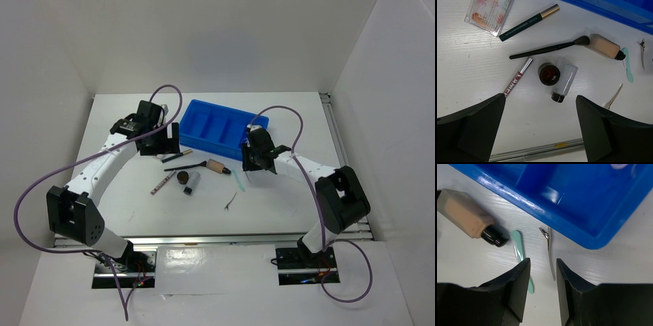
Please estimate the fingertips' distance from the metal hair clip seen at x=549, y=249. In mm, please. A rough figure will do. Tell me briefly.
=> roughly 45 mm
